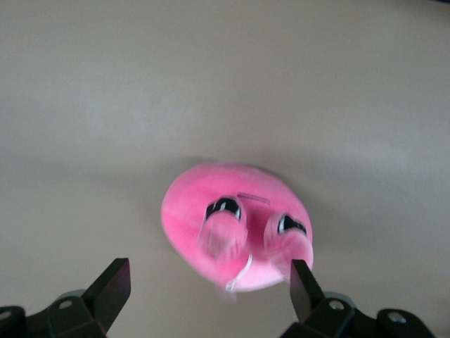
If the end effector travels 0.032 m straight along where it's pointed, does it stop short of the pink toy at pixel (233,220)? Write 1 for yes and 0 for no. 1
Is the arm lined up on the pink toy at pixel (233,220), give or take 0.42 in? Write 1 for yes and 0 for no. 0
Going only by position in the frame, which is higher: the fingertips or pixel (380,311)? the fingertips
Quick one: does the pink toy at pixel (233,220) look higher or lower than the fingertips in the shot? higher
